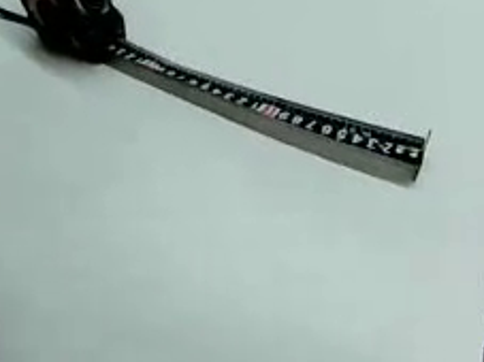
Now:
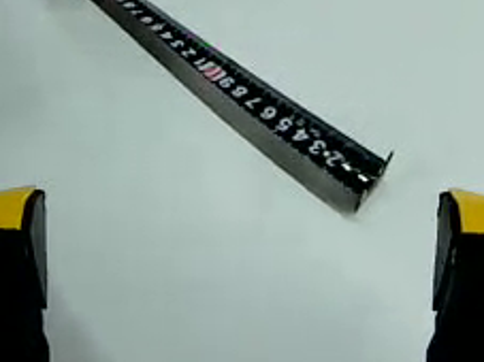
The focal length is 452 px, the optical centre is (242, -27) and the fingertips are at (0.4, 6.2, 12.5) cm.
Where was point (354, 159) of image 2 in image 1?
[402, 144]
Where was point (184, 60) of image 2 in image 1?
[242, 108]
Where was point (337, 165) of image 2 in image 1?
[392, 151]
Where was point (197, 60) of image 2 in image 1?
[252, 105]
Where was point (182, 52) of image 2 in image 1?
[236, 102]
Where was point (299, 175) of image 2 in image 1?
[363, 167]
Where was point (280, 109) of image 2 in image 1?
[334, 124]
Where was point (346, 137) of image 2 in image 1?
[391, 130]
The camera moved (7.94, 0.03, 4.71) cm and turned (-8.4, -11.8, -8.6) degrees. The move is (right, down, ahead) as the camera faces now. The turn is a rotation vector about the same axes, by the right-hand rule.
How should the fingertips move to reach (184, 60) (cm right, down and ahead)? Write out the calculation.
In image 1: (242, 108)
Lens distortion: small
Corrected for the turn = (242, 108) rotated by (8.4, 11.8, 8.6) degrees = (320, 46)
Parallax in x = 320 - 184 = 136 px
Pixels from centre = 320 - 242 = 78 px
Depth = (focal length × move right - pixels from centre × move ahead) / parallax = (452 × 7.94 - 78 × 4.71) / 136 = (3588.88 - 367.38) / 136 = 3221.5 / 136 = 23.7 cm
Right of the camera ≈ -3.1 cm
Down from the camera ≈ 4.7 cm
Offset = (right, down, depth) - fingertips = (-3.1, 4.7, 23.7) - (0.4, 6.2, 12.5) = (-3.5, -1.5, 11.2) cm
Would closing now pinch that exact spot? no
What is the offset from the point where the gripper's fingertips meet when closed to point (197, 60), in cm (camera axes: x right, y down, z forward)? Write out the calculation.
In image 1: (252, 105)
Lens distortion: small
Corrected for the turn = (252, 105) rotated by (8.4, 11.8, 8.6) degrees = (330, 45)
Parallax in x = 330 - 197 = 133 px
Pixels from centre = 330 - 242 = 88 px
Depth = (focal length × move right - pixels from centre × move ahead) / parallax = (452 × 7.94 - 88 × 4.71) / 133 = (3588.88 - 414.48) / 133 = 3174.4 / 133 = 23.9 cm
Right of the camera ≈ -2.5 cm
Down from the camera ≈ 4.7 cm
Offset = (right, down, depth) - fingertips = (-2.5, 4.7, 23.9) - (0.4, 6.2, 12.5) = (-2.9, -1.5, 11.4) cm
Would closing now pinch that exact spot? no
